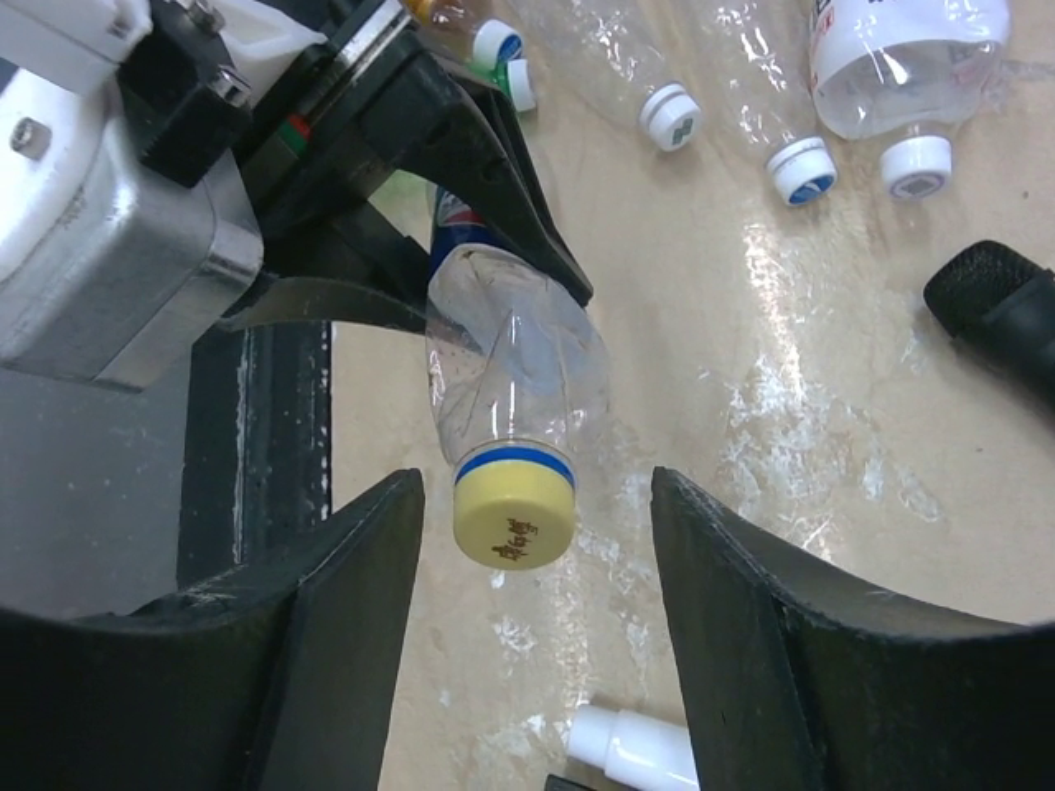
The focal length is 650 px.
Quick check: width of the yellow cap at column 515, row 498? 2.8 cm.
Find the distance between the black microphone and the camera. 28.6 cm.
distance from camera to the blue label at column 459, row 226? 21.9 cm.
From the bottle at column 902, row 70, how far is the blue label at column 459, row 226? 24.2 cm.
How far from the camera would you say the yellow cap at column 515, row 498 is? 14.8 cm.
